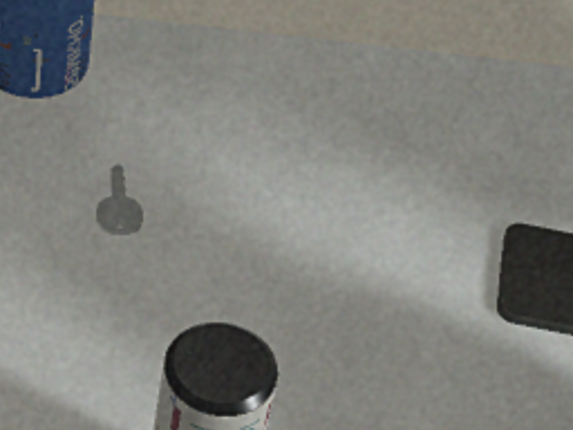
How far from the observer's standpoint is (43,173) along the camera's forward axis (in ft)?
3.73

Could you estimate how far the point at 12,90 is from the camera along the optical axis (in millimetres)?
1161

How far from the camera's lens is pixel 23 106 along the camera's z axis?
1167 mm

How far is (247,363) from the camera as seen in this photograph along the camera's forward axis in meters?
0.90
